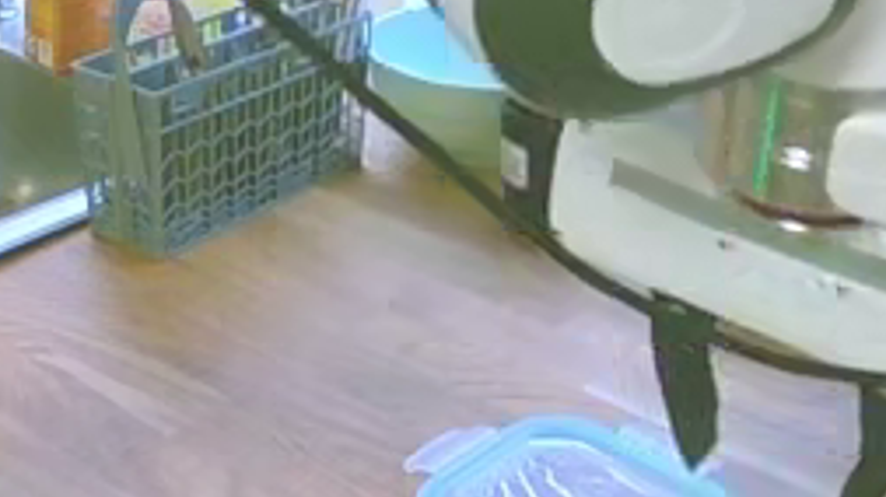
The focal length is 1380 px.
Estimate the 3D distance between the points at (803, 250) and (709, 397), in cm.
9.7
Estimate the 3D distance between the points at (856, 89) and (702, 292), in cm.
12.6
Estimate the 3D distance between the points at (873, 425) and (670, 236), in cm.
9.9
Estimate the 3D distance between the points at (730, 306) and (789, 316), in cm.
2.4
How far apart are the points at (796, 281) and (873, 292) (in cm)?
2.8
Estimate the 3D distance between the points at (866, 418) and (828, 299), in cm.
5.5
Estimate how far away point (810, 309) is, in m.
0.482
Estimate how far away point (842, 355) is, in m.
0.483
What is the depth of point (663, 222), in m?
0.510
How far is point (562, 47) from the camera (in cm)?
35.5
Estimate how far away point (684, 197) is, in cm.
50.0
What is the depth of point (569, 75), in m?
0.361
